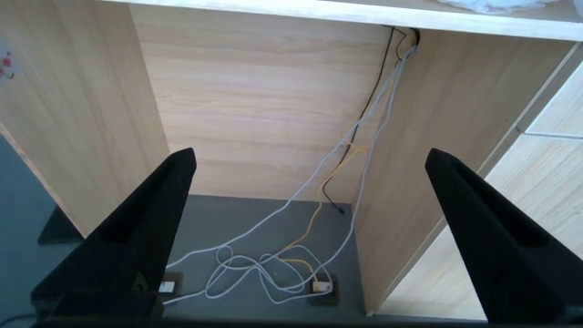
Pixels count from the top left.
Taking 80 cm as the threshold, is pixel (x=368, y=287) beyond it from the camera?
yes
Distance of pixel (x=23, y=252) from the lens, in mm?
1080 mm
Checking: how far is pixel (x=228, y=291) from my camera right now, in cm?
103.1 cm
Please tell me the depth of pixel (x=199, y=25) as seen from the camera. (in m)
0.773 m
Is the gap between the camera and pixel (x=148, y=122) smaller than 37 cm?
no
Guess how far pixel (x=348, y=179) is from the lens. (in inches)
45.8 in
